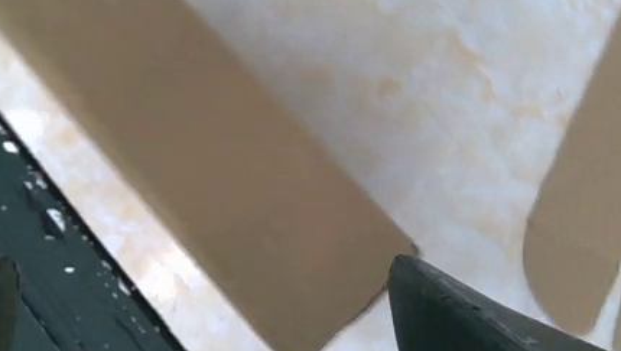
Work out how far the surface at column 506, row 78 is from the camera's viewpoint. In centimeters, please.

About 40.7 centimetres

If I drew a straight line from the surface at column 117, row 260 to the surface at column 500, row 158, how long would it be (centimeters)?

About 25.3 centimetres

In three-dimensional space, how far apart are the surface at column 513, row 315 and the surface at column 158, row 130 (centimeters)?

About 13.1 centimetres

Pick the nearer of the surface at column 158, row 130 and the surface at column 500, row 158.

The surface at column 158, row 130

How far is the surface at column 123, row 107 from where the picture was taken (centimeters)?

About 20.2 centimetres

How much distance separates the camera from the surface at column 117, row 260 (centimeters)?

About 40.4 centimetres

